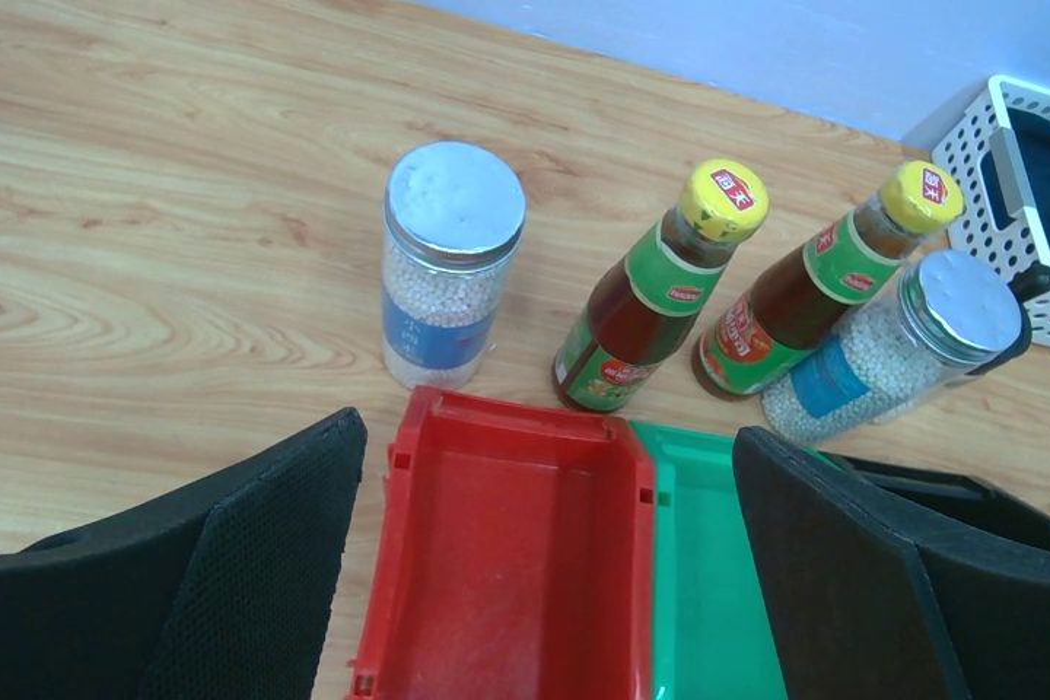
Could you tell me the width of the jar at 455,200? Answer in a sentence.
That'd be about 55 millimetres.
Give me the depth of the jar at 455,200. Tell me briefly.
Somewhere near 253 millimetres.
